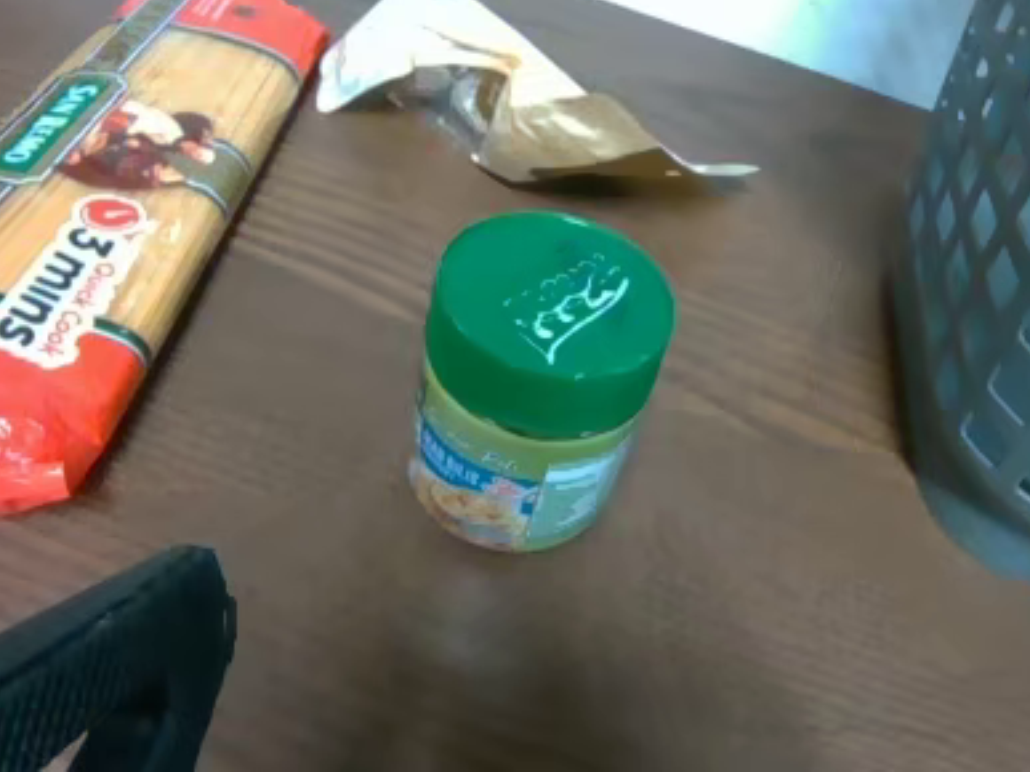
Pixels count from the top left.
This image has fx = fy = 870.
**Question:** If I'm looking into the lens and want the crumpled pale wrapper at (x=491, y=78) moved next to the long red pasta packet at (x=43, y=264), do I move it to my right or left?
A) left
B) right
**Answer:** B

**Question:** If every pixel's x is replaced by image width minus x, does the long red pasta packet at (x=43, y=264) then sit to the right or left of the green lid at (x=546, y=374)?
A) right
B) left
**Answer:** A

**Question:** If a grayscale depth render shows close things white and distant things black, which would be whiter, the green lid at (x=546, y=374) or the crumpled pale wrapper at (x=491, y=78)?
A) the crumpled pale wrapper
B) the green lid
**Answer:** B

